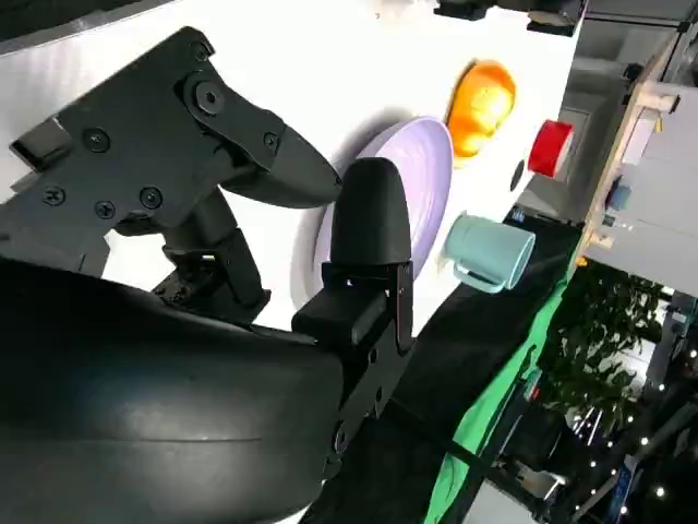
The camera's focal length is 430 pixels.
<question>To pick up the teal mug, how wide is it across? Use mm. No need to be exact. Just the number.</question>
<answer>113</answer>
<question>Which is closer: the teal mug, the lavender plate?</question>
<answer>lavender plate</answer>
